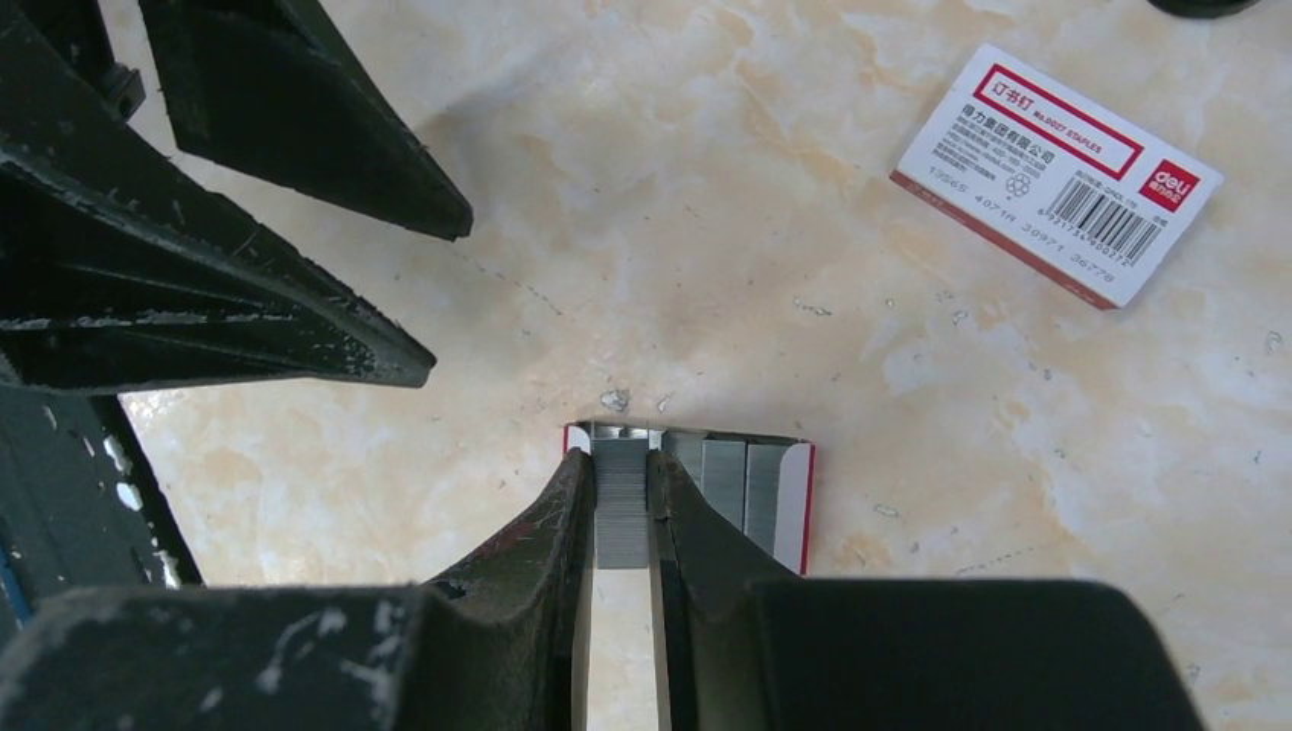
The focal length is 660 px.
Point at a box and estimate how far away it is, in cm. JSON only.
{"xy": [1029, 163], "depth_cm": 16.9}
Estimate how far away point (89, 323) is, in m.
0.126
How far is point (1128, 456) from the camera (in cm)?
17.7
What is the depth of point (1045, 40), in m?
0.179
